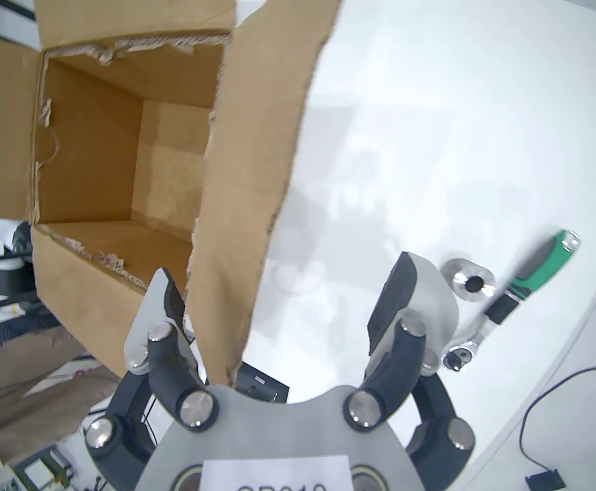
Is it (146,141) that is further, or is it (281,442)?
(146,141)

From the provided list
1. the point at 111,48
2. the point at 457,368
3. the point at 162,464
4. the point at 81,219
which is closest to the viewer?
the point at 162,464

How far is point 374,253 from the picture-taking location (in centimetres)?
29.7

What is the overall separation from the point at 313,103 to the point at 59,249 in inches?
14.94

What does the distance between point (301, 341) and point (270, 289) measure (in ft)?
0.31

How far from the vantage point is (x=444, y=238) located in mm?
267

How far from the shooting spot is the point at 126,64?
22.2cm

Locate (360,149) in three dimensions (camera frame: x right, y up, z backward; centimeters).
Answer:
(8.6, 12.2, -28.3)

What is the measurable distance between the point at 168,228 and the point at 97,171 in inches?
5.48

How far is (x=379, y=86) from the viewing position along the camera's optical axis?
0.26 m

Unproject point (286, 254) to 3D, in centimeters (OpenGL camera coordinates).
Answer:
(-1.1, -1.7, -33.9)

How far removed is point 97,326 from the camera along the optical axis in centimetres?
25.8

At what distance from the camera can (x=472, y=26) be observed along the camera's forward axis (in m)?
0.22

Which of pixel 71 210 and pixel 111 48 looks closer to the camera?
pixel 111 48

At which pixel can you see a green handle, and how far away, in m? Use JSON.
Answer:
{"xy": [511, 297], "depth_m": 0.236}

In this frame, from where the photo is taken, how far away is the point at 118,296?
0.24 m

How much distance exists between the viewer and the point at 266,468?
4.8 cm

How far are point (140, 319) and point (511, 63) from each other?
0.40 m

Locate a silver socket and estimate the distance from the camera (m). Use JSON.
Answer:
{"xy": [467, 282], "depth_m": 0.226}
